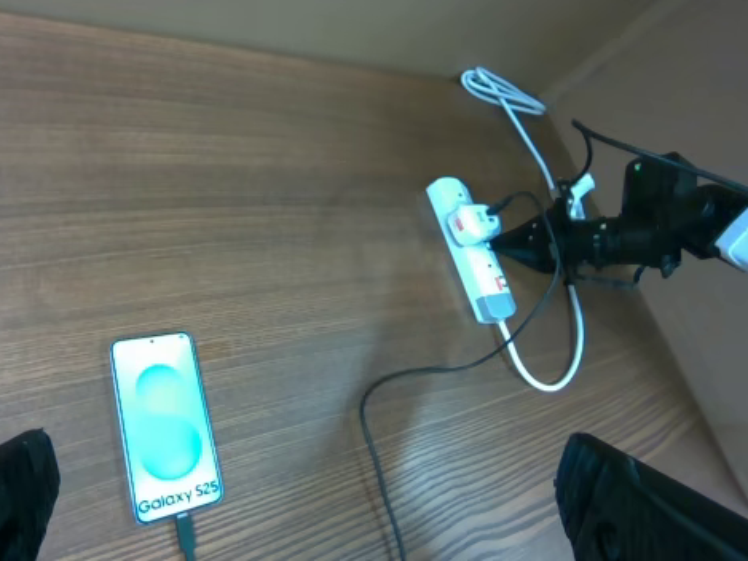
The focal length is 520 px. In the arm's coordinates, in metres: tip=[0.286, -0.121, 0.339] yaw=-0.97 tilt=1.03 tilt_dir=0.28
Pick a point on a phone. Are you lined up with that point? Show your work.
Phone: pixel (174, 474)
Going straight down, the gripper lands at: (89, 524)
Gap right in the image ≈ 0.056 m
Gap up in the image ≈ 0.039 m
Image right, in the arm's axes = (cos(yaw), sin(yaw)) = (cos(-0.97), sin(-0.97)) = (0.565, -0.825)
Image up, in the arm's axes = (-sin(yaw), cos(yaw)) = (0.825, 0.565)
Move = gap right × image right + gap up × image up = 0.056 × (0.565, -0.825) + 0.039 × (0.825, 0.565) = (0.064, -0.024) m
Goal = tip + move = (0.286, -0.121) + (0.064, -0.024) = (0.350, -0.145) m
Length of the move = √(0.064² + (-0.024)²) = 0.068 m
Lined up (within 0.02 m)? 0.068 ≥ 0.02, so no
